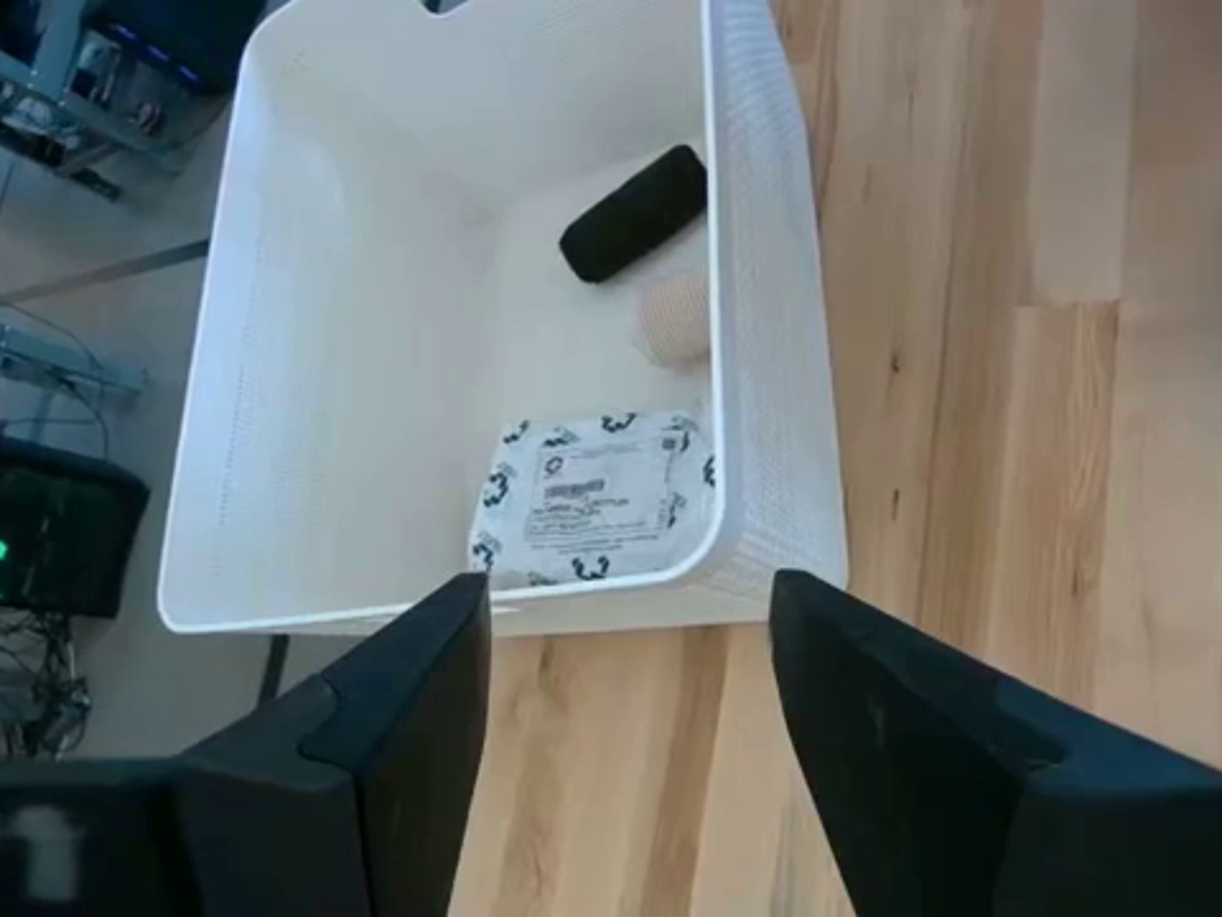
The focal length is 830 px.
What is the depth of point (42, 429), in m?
2.817
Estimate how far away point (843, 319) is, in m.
0.478
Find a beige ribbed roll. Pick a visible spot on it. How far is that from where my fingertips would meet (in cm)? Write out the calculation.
Where the fingertips would meet: pixel (637, 611), depth ≈ 11.0 cm
Beige ribbed roll: pixel (670, 309), depth ≈ 52.0 cm
Ahead = object depth − fingertip depth = 52.0 − 11.0 = 41.0 cm
Right of the fingertips ≈ 5.9 cm
Down from the fingertips ≈ -11.8 cm
Straight-line distance = √(ahead² + right² + down²) = √(41.0² + 5.9² + (-11.8)²) = 43.1 cm
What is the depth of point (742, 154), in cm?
33.4
